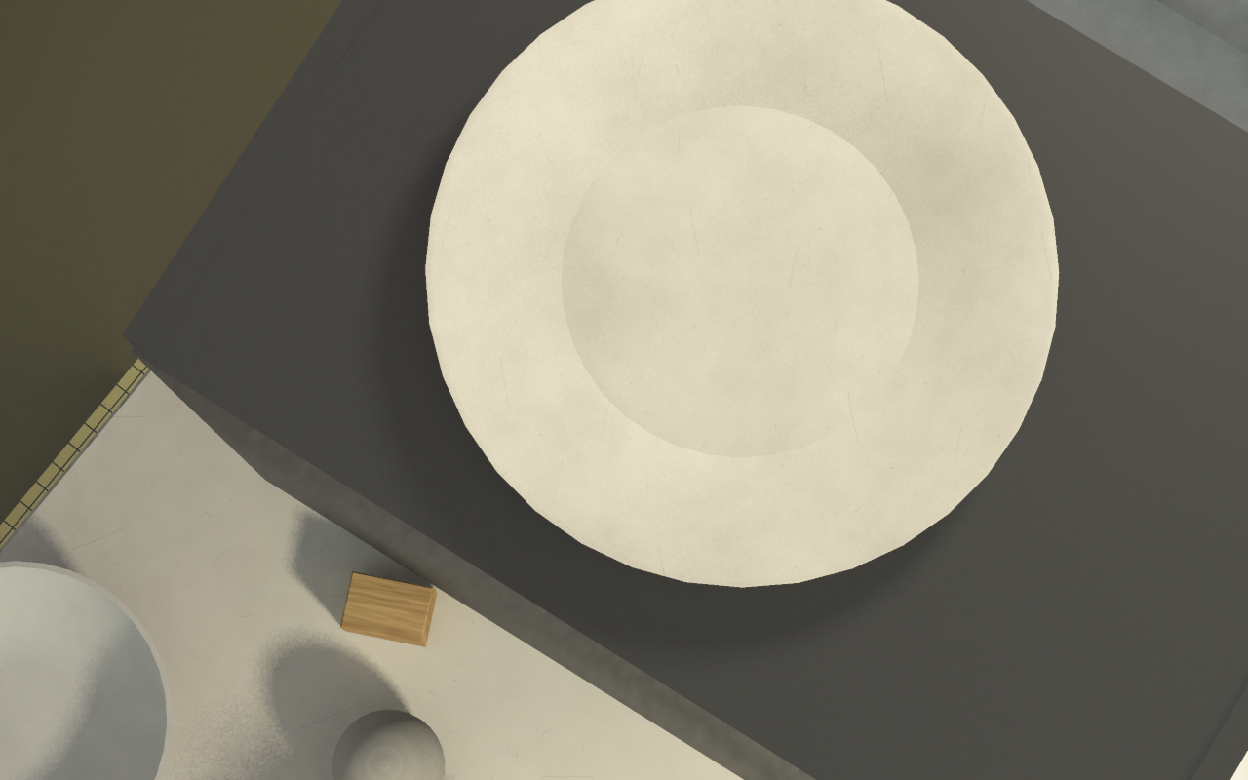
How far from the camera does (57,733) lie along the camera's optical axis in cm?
147.4

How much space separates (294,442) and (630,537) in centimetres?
13.4

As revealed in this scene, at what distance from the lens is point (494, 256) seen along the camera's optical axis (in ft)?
3.551

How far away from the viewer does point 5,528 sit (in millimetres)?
2154

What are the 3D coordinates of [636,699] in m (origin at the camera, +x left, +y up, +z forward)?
(-0.006, -0.145, 1.336)

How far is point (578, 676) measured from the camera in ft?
4.859

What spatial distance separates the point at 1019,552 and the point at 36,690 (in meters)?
0.610

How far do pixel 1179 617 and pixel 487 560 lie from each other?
0.261 metres

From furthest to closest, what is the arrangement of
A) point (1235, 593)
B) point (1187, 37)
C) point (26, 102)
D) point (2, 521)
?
point (2, 521) → point (26, 102) → point (1187, 37) → point (1235, 593)

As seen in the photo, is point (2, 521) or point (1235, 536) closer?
point (1235, 536)

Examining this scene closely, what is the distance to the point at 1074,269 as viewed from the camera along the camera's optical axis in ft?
3.593

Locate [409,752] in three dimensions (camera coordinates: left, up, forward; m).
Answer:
(0.106, -0.180, 1.424)

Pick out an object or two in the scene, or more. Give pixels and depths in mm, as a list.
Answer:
- block (388,608): 1456 mm

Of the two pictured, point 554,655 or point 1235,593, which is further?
point 554,655

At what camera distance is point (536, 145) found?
108.9 cm

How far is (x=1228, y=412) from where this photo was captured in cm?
108.7

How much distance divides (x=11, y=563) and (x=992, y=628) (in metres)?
0.584

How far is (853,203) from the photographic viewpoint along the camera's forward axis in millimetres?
1095
